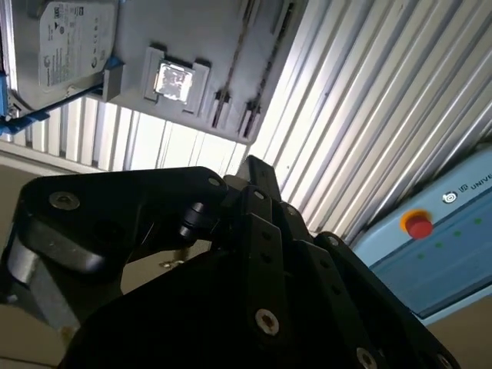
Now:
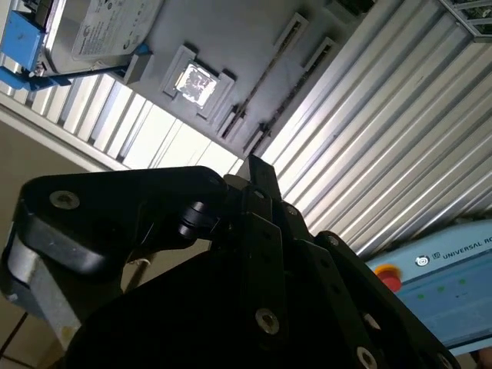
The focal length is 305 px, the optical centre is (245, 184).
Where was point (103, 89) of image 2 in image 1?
[90, 111]
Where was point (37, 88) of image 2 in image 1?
[18, 130]
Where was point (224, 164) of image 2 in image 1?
[223, 151]
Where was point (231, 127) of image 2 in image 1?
[219, 114]
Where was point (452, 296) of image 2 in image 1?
out of view
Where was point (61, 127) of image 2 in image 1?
[64, 158]
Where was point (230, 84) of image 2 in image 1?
[206, 72]
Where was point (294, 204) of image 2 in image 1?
[304, 172]
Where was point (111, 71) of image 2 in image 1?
[88, 92]
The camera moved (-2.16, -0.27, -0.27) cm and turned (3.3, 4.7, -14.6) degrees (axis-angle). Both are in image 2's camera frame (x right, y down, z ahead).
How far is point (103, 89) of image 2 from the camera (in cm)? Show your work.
In image 1: (90, 111)
Lens distortion: small
Without the rotation = (90, 111) rotated by (-3.3, -4.7, 14.6) degrees = (83, 86)
Parallax in x = 83 - 103 = -20 px
Pixels from centre = 83 - 245 = -162 px
Depth = (focal length × move right - pixels from centre × move ahead) / parallax = (305 × (-2.16) - (-162) × (-0.27)) / (-20) = (-658.8 - 43.74) / (-20) = -702.54 / (-20) = 35.1 cm
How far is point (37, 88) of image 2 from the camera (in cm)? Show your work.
In image 1: (18, 130)
Lens distortion: small
Without the rotation = (18, 130) rotated by (-3.3, -4.7, 14.6) degrees = (1, 84)
Parallax in x = 1 - 37 = -36 px
Pixels from centre = 1 - 245 = -244 px
Depth = (focal length × move right - pixels from centre × move ahead) / parallax = (305 × (-2.16) - (-244) × (-0.27)) / (-36) = (-658.8 - 65.88) / (-36) = -724.68 / (-36) = 20.1 cm
